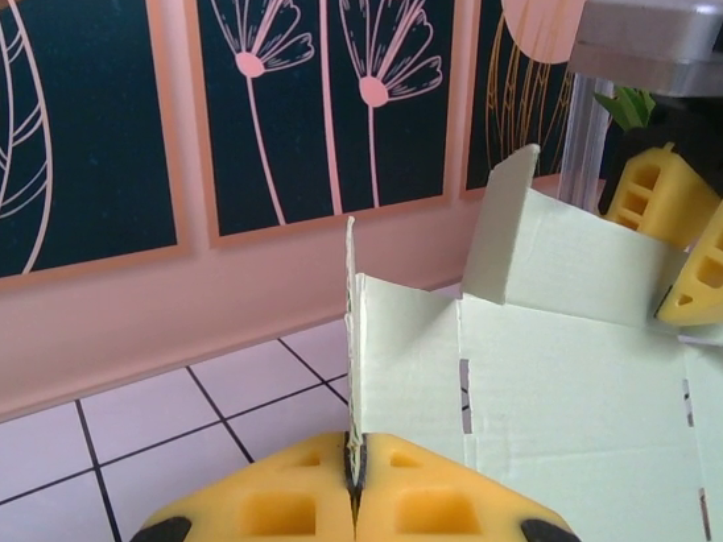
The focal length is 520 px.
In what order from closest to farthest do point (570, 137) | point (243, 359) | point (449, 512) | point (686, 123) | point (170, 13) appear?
point (449, 512), point (686, 123), point (170, 13), point (243, 359), point (570, 137)

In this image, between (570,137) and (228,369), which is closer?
(228,369)

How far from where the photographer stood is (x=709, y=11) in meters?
0.133

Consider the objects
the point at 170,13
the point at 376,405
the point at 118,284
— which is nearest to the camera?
the point at 376,405

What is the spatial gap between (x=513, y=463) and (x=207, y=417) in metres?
0.342

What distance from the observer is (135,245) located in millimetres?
484

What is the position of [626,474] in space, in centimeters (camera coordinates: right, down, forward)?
(9.2, 7.1, 18.3)

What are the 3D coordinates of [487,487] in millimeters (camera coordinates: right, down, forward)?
(17, 30, 71)

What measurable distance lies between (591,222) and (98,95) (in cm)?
41.2

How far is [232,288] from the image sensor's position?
556 mm

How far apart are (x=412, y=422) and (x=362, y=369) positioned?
2.1 cm

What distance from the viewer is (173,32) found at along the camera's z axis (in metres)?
0.447

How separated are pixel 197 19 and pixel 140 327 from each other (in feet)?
0.963

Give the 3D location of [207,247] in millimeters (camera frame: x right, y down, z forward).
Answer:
(-156, -24, 526)

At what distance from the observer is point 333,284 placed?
0.630 m

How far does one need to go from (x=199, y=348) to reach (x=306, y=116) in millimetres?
270

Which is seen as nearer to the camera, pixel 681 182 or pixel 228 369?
pixel 681 182

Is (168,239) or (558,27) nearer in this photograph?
(168,239)

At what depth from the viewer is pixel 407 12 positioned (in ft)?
1.886

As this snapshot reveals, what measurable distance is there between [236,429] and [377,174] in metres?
0.336

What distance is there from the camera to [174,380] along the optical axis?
487mm

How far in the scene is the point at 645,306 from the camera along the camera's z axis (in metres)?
0.202

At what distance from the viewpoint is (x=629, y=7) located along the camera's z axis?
0.149 meters
